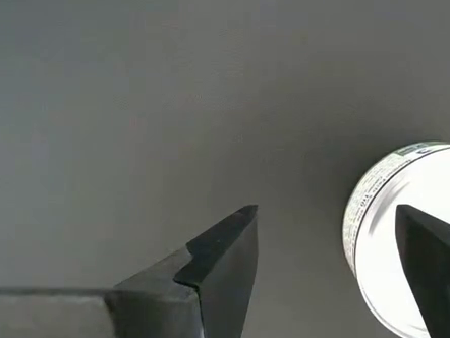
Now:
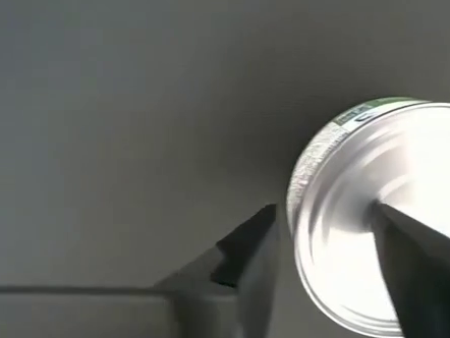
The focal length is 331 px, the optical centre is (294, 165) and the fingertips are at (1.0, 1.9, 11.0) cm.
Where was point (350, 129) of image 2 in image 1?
[413, 158]
